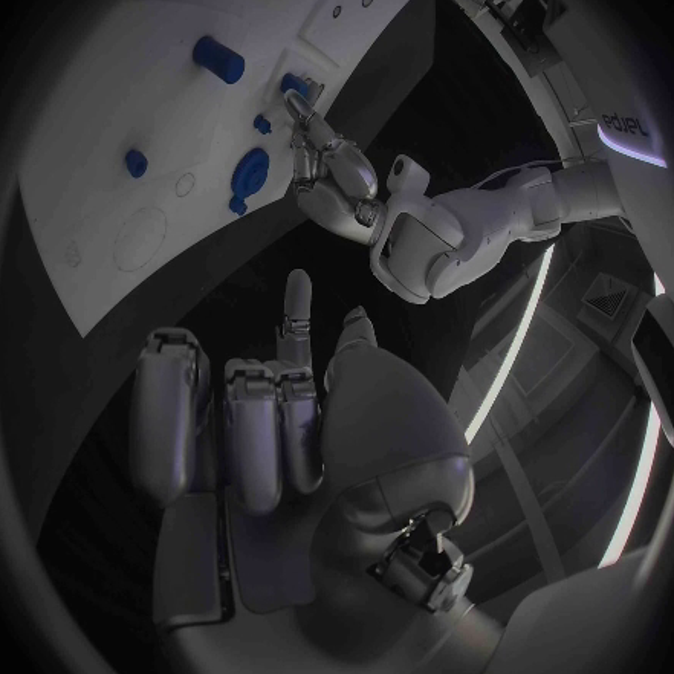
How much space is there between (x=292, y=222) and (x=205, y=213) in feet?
1.34

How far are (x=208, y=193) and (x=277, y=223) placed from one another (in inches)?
12.22

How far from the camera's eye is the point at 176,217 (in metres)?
0.17

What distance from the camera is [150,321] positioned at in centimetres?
22.9

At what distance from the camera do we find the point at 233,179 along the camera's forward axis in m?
0.21

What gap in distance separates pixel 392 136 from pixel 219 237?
803 mm

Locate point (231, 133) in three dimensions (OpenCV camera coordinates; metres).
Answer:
(-0.108, -0.170, 0.156)

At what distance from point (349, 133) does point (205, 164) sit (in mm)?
417

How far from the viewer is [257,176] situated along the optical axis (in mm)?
226

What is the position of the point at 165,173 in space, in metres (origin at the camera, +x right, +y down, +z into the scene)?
(-0.135, -0.105, 0.108)

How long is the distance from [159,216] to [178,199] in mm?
23

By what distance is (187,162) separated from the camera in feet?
0.40

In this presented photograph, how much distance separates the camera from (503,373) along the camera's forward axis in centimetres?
118.8

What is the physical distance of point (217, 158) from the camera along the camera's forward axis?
0.17 m

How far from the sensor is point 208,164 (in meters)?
0.16

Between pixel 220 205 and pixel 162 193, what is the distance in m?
0.10

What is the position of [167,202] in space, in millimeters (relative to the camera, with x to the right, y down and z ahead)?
(-164, -106, 141)

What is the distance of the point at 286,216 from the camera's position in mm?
502
